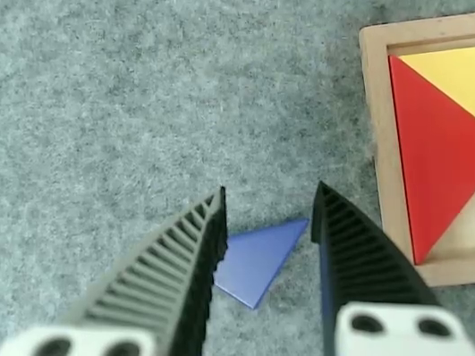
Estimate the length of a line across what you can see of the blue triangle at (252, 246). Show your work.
Real size ≈ 2.5 cm
Edge pixels: (233, 234), (282, 265)
Size in pixels = sqrt((282 - 233)^2 + (265 - 234)^2) = 58 px
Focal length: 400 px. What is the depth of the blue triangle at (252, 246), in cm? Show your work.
Depth = focal length * real size / size in pixels = 400 * 2.5 / 58 = 17.2 cm
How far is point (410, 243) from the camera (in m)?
0.182
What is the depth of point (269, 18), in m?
0.182
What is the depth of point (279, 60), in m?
0.182
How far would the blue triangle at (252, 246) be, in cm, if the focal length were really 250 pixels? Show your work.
Depth = focal length * real size / size in pixels = 250 * 2.5 / 58 = 10.8 cm
